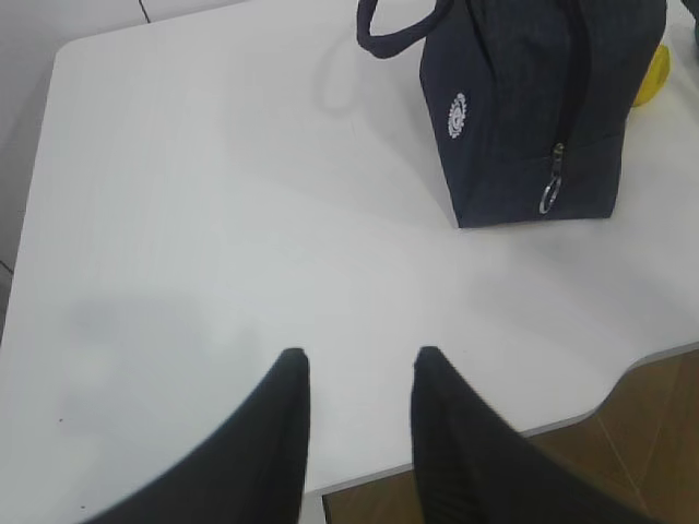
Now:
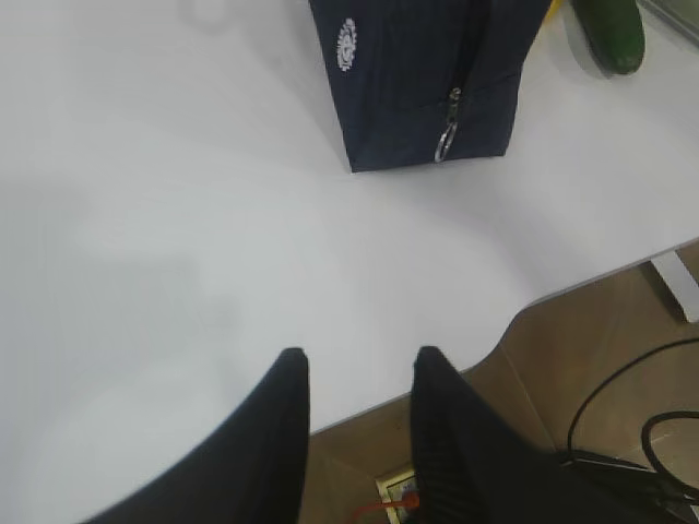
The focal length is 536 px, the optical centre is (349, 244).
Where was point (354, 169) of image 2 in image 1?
[461, 225]
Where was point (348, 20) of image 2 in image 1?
[459, 94]
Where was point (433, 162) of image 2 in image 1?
[538, 217]
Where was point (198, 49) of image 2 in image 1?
[327, 129]
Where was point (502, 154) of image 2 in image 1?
[609, 216]
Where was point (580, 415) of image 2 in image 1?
out of view
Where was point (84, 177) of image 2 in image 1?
[226, 225]
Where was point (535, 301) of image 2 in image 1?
[650, 358]
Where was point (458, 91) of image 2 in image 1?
[561, 146]
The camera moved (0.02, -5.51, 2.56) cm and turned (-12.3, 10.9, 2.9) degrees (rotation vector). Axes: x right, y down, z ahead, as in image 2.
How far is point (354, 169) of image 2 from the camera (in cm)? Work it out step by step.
In image 1: (461, 225)
Lens distortion: small
With the camera's turn undone = (461, 225) rotated by (12.3, -10.9, -2.9) degrees = (355, 105)
Disparity in y = 105 - 169 = -64 px
Pixels from centre = 105 - 244 = -139 px
Depth = (focal length * move down - pixels from centre * move ahead) / disparity = (536 * (-5.51) - (-139) * 2.56) / (-64) = (-2953.36 - (-355.84)) / (-64) = -2597.52 / (-64) = 40.6 cm
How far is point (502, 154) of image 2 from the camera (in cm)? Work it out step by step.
In image 1: (609, 216)
Lens distortion: small
With the camera's turn undone = (609, 216) rotated by (12.3, -10.9, -2.9) degrees = (494, 93)
Disparity in y = 93 - 154 = -61 px
Pixels from centre = 93 - 244 = -151 px
Depth = (focal length * move down - pixels from centre * move ahead) / disparity = (536 * (-5.51) - (-151) * 2.56) / (-61) = (-2953.36 - (-386.56)) / (-61) = -2566.8 / (-61) = 42.1 cm
